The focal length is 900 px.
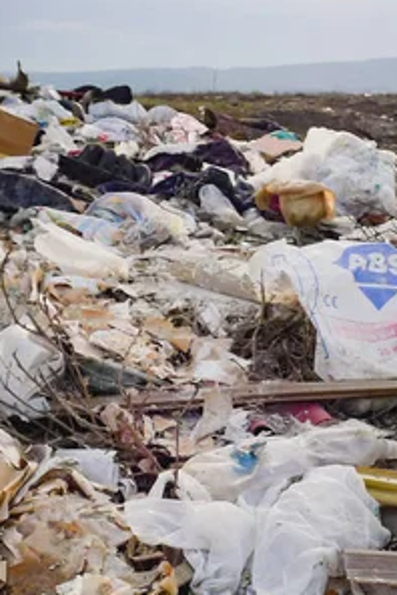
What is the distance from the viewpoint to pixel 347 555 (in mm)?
2560

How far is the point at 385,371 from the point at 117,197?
3245 mm

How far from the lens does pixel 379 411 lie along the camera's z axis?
3628 mm

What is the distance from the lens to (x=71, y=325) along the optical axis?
3987mm

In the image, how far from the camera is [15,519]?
107 inches

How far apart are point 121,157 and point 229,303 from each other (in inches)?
130

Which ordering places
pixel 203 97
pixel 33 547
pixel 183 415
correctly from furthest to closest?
pixel 203 97
pixel 183 415
pixel 33 547

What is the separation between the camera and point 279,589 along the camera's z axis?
2.53 m

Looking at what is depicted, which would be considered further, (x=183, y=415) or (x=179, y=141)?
(x=179, y=141)

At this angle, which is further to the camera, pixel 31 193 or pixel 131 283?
pixel 31 193

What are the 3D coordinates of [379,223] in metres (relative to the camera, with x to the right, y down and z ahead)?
(1.34, -0.55, 6.60)

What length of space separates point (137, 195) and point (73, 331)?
2850mm

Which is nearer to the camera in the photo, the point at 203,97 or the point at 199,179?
the point at 199,179

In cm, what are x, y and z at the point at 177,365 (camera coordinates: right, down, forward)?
(-9, 31, 411)

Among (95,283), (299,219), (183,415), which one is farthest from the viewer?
(299,219)

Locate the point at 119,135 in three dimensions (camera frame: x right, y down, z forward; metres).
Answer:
(-0.82, -1.69, 9.49)

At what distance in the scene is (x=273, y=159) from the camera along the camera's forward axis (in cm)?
909

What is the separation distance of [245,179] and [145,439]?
4.53 metres

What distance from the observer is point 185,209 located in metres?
7.07

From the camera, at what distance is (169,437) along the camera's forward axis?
3.42 m

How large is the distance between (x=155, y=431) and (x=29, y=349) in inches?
23.5

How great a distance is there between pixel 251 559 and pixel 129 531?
1.25ft

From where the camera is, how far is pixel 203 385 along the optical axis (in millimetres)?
3763
